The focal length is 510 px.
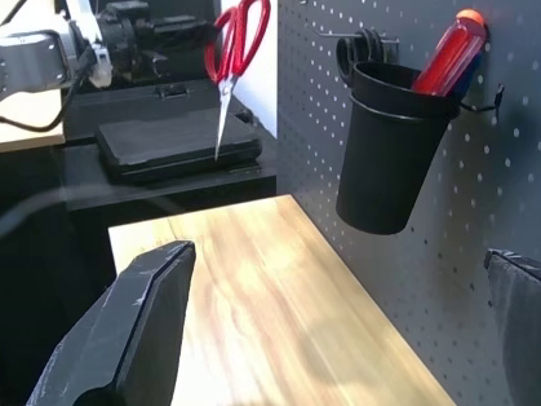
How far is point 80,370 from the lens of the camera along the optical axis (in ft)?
0.26

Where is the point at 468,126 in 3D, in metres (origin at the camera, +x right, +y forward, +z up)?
(0.161, 0.413, 0.063)

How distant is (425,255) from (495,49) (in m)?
0.21

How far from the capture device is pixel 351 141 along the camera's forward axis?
1.261ft

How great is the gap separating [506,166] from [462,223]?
0.07 meters

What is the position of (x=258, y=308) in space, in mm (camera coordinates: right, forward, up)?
(-14, 612, -128)

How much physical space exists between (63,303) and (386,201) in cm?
79.9

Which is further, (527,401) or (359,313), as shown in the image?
(359,313)

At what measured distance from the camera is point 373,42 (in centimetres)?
48.0

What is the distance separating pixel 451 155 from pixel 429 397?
0.25 meters

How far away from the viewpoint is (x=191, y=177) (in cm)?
109.5

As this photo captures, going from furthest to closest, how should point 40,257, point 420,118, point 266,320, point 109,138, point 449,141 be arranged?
point 109,138 → point 40,257 → point 266,320 → point 449,141 → point 420,118

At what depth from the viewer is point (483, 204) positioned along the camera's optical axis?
16.16 inches

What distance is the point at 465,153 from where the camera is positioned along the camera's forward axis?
16.61 inches

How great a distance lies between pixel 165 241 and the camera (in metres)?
0.73

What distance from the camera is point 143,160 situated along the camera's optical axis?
1084 mm

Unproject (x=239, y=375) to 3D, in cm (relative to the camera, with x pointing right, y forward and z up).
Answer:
(-3.3, 52.3, -18.0)

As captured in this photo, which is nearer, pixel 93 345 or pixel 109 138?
pixel 93 345

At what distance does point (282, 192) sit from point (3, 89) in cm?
51.5

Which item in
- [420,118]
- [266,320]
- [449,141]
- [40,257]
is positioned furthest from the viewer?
[40,257]

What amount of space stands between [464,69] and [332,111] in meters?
0.33

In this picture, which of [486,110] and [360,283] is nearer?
[486,110]

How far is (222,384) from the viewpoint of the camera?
512mm
